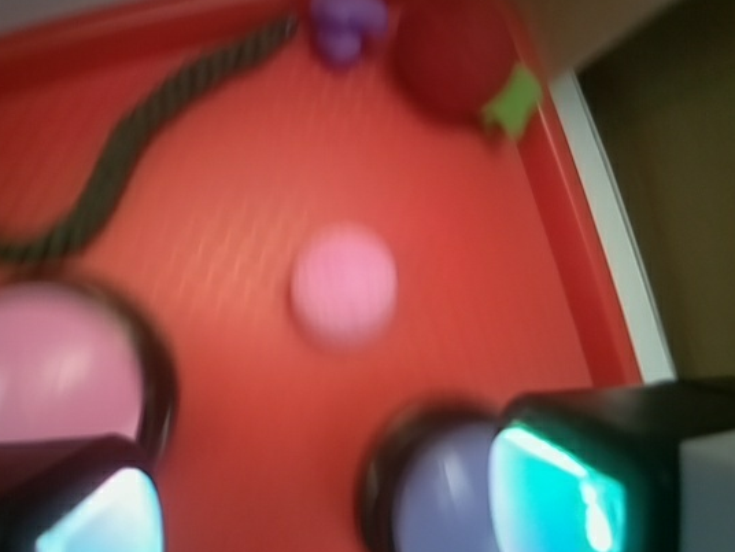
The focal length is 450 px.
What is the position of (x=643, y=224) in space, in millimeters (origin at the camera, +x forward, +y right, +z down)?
(272, 164, -31)

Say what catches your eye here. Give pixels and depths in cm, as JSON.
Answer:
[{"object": "pink ball", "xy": [344, 286], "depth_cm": 19.1}]

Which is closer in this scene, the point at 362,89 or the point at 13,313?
the point at 13,313

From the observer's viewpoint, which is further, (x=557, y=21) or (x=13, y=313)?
(x=557, y=21)

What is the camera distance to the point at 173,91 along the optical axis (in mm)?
203

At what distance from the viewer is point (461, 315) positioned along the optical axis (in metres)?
0.229

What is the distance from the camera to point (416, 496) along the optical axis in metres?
0.170

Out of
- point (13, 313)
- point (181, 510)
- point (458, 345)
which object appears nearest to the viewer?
point (13, 313)

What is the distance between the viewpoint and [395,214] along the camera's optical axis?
226 mm

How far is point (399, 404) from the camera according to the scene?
21.2 centimetres

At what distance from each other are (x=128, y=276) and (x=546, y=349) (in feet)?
0.680

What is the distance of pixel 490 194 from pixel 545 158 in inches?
1.28

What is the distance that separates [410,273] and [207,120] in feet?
0.394

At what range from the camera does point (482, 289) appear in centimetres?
23.4

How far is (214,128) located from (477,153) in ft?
0.438

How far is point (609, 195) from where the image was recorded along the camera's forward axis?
27.7 centimetres

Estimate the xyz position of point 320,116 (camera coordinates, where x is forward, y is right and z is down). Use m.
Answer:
(0.222, -0.023, -0.078)

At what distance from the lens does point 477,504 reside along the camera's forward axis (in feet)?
0.571
